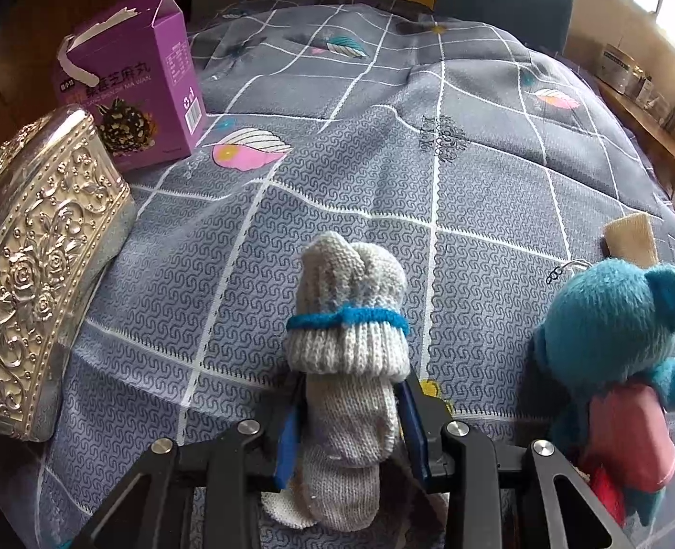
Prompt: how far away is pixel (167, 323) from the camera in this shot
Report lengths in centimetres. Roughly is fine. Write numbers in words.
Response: thirteen centimetres

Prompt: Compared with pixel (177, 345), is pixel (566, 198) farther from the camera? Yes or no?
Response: yes

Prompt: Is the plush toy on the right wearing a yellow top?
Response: No, the plush toy's top is pink.

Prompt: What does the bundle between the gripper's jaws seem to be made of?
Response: Knitted fabric

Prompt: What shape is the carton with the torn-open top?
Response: Box-shaped, with flat sides

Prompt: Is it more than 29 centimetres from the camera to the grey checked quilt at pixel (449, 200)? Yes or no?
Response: no

